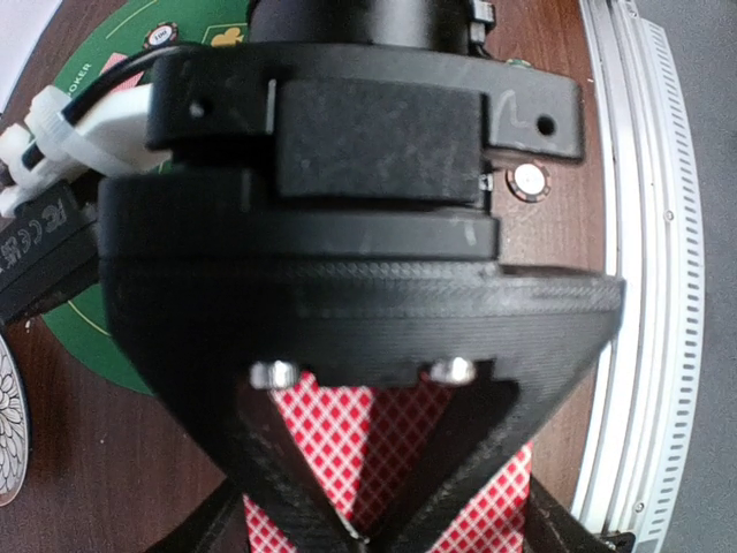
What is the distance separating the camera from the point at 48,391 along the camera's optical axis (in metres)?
0.27

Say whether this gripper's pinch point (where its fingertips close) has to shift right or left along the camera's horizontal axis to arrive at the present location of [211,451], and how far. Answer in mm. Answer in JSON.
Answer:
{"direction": "left", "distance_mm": 25}

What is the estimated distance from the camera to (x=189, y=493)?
0.858ft

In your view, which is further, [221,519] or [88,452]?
[88,452]

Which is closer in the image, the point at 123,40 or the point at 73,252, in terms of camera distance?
the point at 73,252

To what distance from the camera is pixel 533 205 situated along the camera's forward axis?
296 mm

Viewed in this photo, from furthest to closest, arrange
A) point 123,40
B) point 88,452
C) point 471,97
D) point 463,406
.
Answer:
point 123,40 > point 88,452 > point 463,406 > point 471,97

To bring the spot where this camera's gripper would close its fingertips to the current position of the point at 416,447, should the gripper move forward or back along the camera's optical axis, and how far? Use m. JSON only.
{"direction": "back", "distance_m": 0.018}

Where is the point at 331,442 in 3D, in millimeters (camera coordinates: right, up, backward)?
(-10, -32, -75)

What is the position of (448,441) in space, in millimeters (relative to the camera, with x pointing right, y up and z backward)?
(12, -27, -64)

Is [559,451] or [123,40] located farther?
[123,40]

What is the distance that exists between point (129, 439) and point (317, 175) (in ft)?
1.09

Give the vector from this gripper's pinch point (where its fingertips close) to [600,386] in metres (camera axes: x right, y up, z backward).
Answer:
(0.183, -0.029, -0.187)

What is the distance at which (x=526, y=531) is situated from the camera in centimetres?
7.2

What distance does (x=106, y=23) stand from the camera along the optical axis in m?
0.31

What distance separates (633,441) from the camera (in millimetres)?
272

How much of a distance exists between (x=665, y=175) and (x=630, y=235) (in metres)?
0.09

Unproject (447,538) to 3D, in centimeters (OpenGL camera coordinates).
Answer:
(1.5, -5.6, -7.3)

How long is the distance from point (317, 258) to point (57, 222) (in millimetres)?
79

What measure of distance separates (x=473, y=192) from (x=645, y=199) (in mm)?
353

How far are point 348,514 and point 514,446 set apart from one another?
40 millimetres

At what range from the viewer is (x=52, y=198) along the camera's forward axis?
7.2 centimetres

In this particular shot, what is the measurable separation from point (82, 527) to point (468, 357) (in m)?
0.43

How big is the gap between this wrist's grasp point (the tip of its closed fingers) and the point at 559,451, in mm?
245

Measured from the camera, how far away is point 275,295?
0.136 ft

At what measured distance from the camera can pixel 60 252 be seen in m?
0.07

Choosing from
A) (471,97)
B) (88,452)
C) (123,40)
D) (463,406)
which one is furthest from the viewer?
(123,40)
